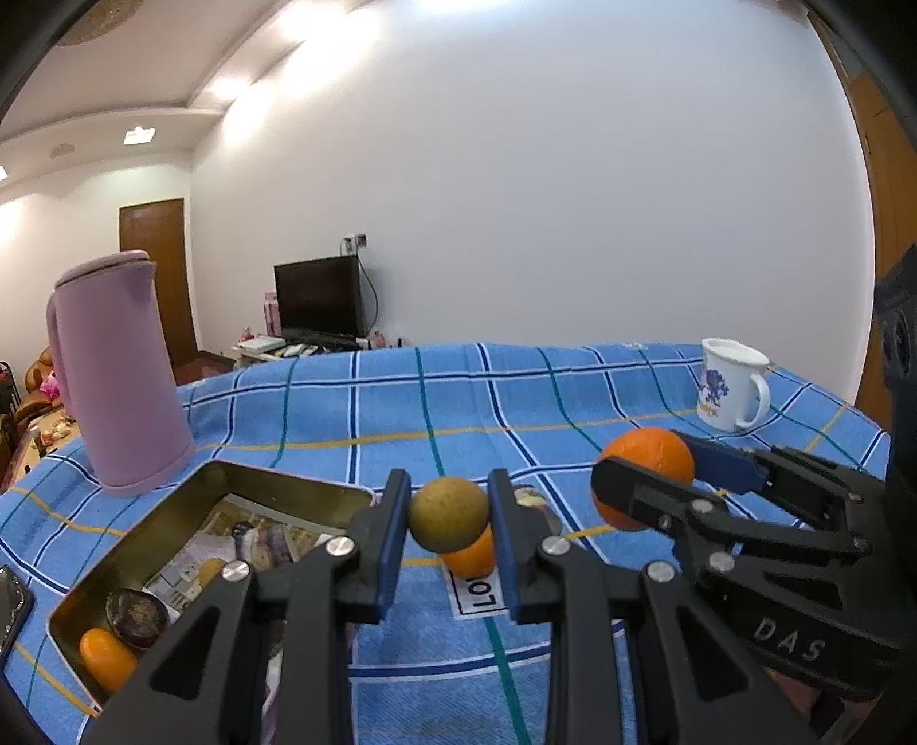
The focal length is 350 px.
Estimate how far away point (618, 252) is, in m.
1.135
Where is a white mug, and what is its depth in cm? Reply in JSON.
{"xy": [733, 368], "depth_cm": 30.3}
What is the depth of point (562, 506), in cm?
24.1
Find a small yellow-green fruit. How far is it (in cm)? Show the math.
Position in the image: (450, 513)
Endpoints: (418, 544), (477, 485)
Apparent size = √((477 - 418)² + (544 - 485)²) = 83 px
True size ≈ 2.6 cm
Distance from the camera = focal length × true size / apparent size = 350 × 2.6 / 83 = 11.0 cm
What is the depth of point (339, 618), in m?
0.061
